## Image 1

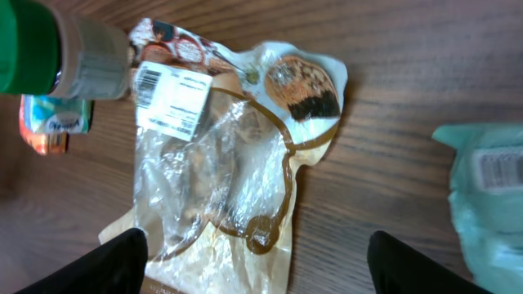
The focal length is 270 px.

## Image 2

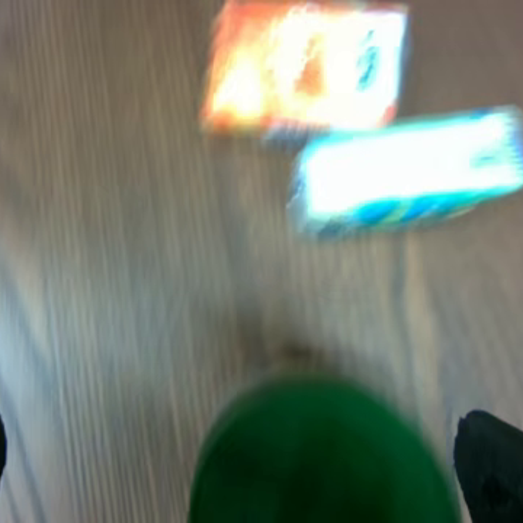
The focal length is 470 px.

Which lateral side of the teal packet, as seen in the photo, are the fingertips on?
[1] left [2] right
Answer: [1]
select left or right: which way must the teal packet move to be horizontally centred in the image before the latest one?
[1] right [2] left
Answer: [1]
